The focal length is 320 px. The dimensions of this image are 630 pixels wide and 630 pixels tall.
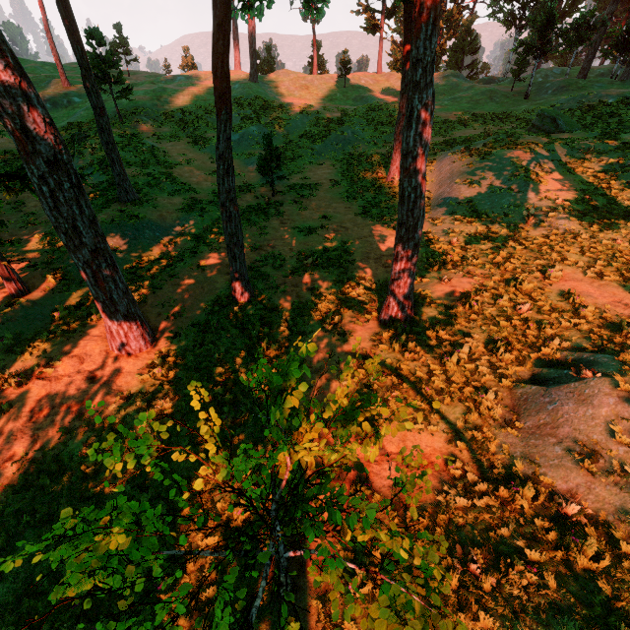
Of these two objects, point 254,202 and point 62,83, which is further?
point 62,83

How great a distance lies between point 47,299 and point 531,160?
2299 centimetres

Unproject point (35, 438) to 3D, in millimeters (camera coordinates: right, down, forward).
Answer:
(-7011, 3104, 7914)

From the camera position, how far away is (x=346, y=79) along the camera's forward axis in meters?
41.0

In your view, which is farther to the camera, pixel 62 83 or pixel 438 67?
pixel 438 67

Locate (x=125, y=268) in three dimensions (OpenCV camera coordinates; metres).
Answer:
(-8.21, -2.03, 13.65)

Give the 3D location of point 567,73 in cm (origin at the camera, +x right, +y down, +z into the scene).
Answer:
(2578, -2467, 3216)

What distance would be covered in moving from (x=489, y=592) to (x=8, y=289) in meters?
15.8

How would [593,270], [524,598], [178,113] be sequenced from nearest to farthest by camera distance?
[524,598] < [593,270] < [178,113]

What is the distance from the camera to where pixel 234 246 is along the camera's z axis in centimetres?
1085

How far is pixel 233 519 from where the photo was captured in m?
6.52

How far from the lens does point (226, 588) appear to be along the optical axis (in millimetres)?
2240

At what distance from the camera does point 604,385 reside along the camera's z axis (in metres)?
6.77

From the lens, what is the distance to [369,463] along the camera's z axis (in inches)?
291

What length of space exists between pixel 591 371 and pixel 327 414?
7405 millimetres

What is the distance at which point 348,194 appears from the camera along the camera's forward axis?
20344 millimetres

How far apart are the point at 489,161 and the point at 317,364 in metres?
15.6

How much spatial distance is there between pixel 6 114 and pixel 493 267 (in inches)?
566

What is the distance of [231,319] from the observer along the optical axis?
11336 mm

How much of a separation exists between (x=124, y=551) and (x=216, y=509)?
3.69 meters

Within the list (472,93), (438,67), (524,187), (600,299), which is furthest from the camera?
(438,67)

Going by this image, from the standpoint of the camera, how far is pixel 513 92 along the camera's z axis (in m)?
33.8

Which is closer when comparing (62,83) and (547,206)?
(547,206)
